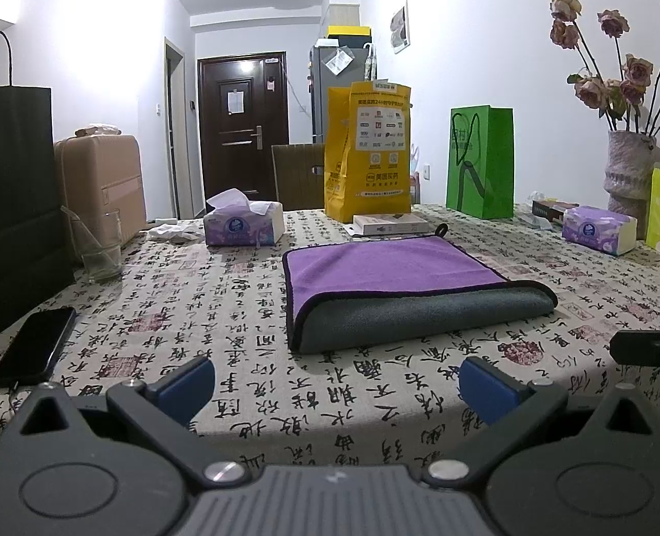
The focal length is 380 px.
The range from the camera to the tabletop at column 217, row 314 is 42.1 centimeters.
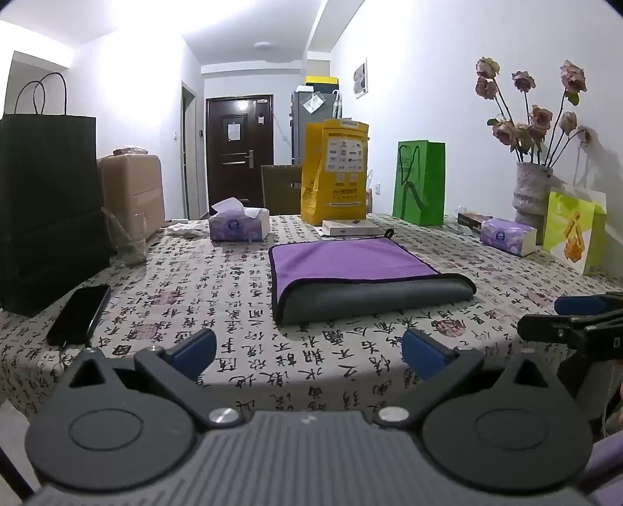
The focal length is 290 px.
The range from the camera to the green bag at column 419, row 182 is 83.2 centimeters.
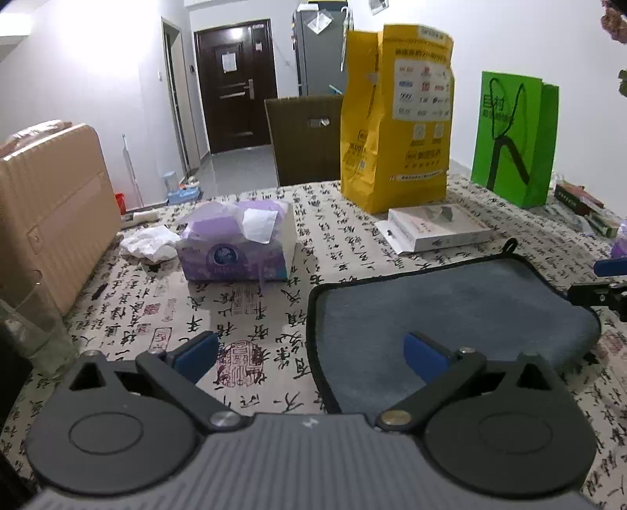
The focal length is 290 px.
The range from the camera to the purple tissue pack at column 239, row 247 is 31.2 centimeters.
